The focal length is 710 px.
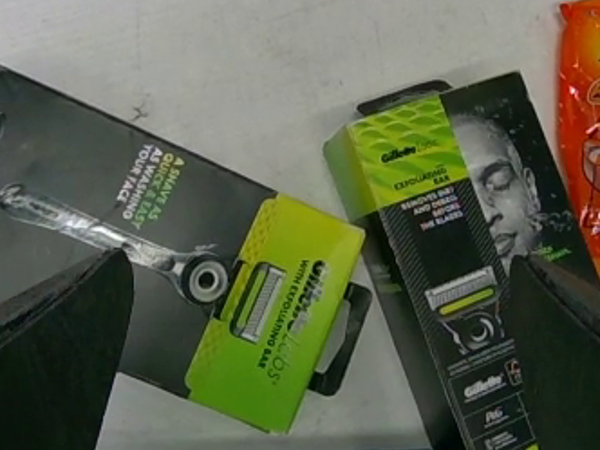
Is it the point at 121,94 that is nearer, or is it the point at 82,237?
the point at 82,237

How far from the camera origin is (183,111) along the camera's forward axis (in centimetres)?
37.0

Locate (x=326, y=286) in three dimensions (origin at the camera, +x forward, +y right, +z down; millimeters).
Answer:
(321, 12, 27)

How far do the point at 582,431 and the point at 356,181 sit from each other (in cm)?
24.4

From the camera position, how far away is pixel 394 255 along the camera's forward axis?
327 mm

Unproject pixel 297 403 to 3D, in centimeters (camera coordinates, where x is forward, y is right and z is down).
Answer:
(31.4, -0.1, 7.7)

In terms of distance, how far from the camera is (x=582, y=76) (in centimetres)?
40.1

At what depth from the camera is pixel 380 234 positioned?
336mm

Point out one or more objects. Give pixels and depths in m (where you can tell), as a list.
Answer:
- black-and-lime razor card [134,239]
- black-and-lime box [468,266]: 0.331 m

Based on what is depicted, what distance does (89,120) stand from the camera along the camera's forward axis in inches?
12.12

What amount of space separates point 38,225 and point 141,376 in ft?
0.25

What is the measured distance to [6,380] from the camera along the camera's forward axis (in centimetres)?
9.9

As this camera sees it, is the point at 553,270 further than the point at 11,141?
No

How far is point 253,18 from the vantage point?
0.38 m

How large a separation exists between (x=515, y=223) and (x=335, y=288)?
0.09m

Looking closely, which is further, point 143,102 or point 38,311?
point 143,102

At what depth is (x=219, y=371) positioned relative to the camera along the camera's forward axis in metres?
0.31

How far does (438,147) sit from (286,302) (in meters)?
0.10
